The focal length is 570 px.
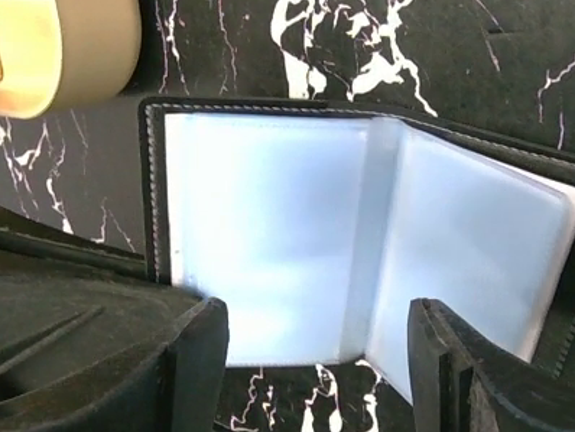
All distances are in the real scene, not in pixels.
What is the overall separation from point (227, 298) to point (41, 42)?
166 millimetres

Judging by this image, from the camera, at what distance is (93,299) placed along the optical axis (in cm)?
18.9

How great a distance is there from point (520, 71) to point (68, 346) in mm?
165

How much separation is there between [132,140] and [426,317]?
191 millimetres

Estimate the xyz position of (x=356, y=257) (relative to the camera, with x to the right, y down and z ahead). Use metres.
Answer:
(0.024, 0.015, 0.197)

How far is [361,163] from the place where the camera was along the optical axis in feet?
0.59

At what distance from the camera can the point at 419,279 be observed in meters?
0.19

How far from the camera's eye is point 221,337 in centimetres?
13.7

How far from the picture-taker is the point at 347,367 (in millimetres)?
238

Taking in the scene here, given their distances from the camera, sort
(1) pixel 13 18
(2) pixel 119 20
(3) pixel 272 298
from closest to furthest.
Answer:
(3) pixel 272 298 < (2) pixel 119 20 < (1) pixel 13 18

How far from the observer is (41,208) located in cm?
33.9

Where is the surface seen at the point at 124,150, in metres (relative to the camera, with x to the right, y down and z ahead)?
(-0.076, -0.030, 0.278)

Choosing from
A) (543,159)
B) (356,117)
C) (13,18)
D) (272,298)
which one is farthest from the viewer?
(13,18)

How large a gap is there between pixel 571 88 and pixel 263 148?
0.298 feet

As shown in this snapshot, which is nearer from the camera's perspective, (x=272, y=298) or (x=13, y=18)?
(x=272, y=298)

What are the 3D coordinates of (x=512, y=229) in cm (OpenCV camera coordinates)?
(6.3, 0.4, 15.4)

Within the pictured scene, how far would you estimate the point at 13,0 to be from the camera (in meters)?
0.28

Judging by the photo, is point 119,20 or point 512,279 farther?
point 119,20

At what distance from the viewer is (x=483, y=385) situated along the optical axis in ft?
0.27

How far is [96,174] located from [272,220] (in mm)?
144

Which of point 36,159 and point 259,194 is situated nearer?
point 259,194

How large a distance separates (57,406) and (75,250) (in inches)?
5.00

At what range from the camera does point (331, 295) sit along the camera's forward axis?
0.20 metres
